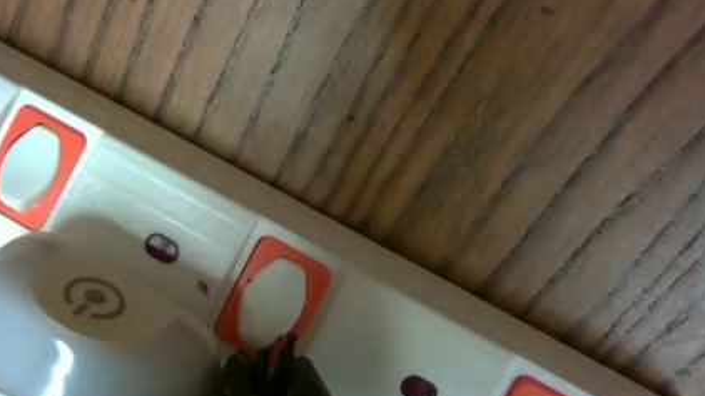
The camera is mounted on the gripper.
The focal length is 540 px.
Depth of the spot at pixel (111, 234) from the viewer?
approximately 9.9 cm
How far is the spot at pixel (79, 199) from where the picture was taken?
approximately 9.9 cm
From where this photo was taken, how far away is the spot at pixel (679, 182)?
approximately 11.3 cm
Depth of the spot at pixel (527, 393) from the viewer?
approximately 10.5 cm
